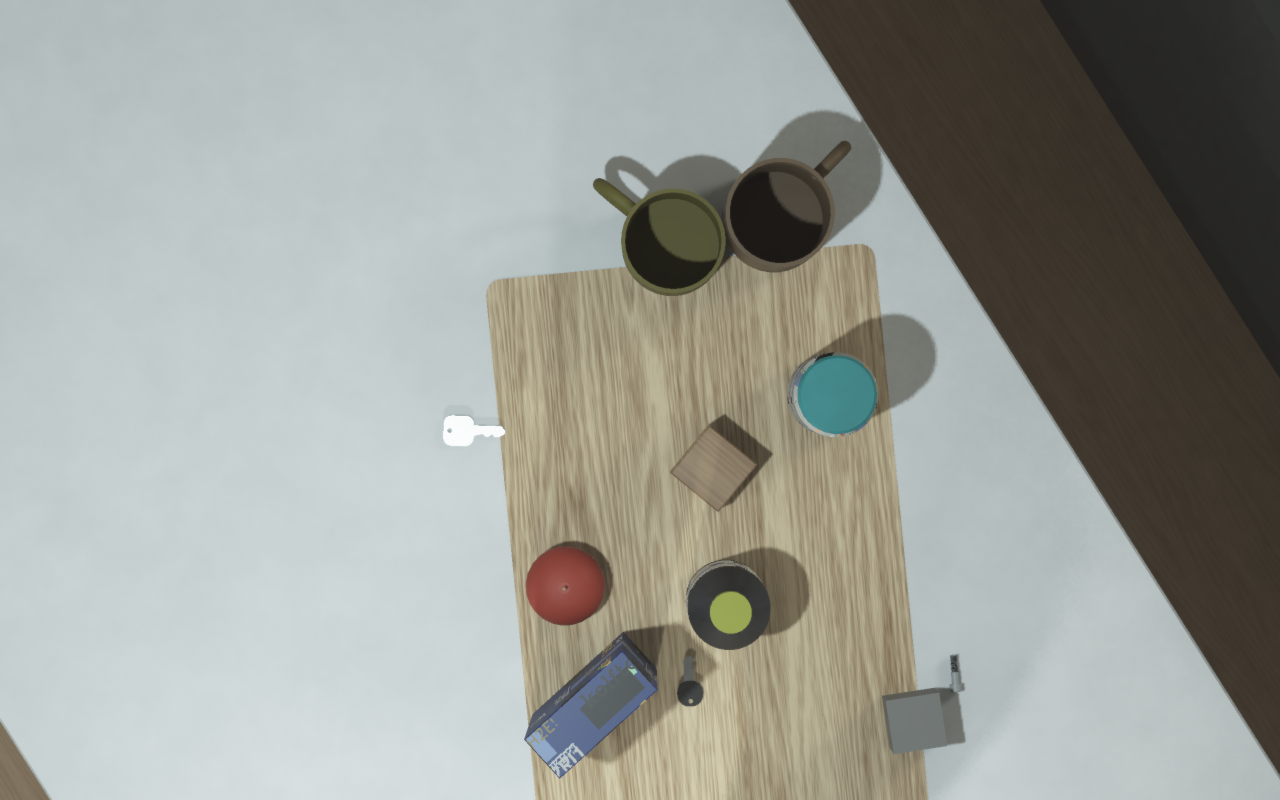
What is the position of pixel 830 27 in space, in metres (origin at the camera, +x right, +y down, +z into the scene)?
(0.182, -0.356, 3.123)

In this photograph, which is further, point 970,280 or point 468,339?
point 970,280

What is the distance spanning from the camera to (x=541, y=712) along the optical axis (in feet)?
7.97

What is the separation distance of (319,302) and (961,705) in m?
0.58

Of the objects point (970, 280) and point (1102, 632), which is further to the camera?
point (970, 280)

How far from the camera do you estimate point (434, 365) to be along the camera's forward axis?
8.198ft

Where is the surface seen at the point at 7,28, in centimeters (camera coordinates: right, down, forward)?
(-48.4, -28.4, 249.8)

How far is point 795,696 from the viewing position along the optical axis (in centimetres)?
249.9

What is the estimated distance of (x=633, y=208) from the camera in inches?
94.98

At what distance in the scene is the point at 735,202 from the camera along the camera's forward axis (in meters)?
2.49

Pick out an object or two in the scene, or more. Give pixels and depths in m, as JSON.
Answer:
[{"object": "bottle", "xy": [727, 605], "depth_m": 2.351}, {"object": "jar", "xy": [832, 394], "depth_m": 2.365}]

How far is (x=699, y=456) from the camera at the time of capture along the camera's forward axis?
96.54 inches

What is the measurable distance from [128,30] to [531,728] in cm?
62.2

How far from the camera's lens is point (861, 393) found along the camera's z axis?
2.37m

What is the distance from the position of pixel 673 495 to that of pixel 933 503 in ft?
0.65

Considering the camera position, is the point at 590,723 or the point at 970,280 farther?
the point at 970,280

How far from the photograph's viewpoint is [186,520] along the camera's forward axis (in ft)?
8.20

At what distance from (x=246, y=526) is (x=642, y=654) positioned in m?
0.32
